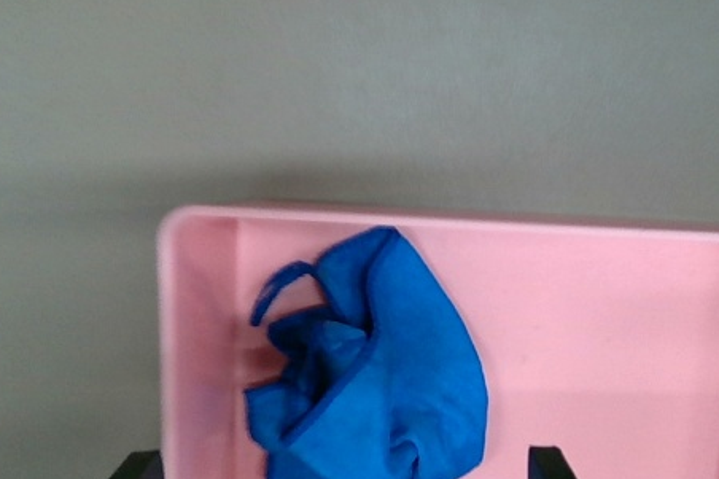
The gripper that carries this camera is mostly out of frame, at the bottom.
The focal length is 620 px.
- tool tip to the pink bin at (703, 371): 287 mm
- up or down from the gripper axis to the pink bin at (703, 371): down
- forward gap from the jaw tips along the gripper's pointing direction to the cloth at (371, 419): 148 mm
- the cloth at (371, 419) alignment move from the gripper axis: 4 mm right; 53 mm down
